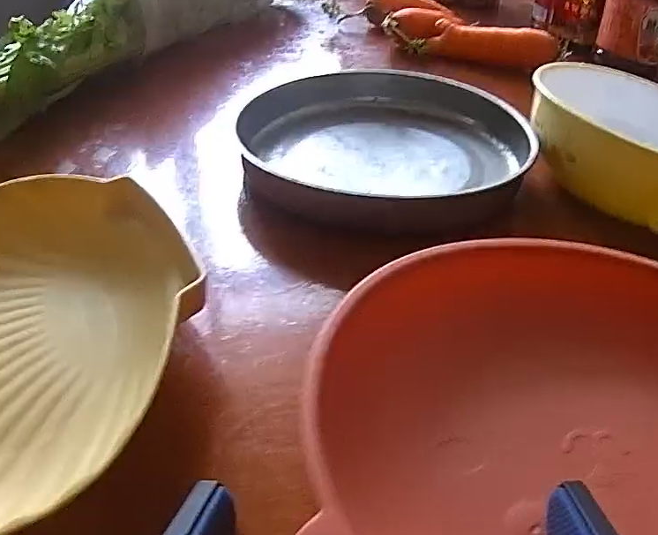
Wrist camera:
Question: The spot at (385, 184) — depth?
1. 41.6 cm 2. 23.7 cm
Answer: 2.

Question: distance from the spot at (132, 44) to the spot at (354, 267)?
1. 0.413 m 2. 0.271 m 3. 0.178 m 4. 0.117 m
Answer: 2.

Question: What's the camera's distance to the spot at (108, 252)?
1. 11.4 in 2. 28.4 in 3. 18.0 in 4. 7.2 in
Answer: 4.

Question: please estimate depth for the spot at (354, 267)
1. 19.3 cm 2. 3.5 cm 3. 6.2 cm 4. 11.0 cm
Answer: 1.

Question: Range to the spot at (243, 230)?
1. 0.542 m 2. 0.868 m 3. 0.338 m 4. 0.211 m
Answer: 4.

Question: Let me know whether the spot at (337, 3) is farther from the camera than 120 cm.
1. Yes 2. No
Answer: 2.

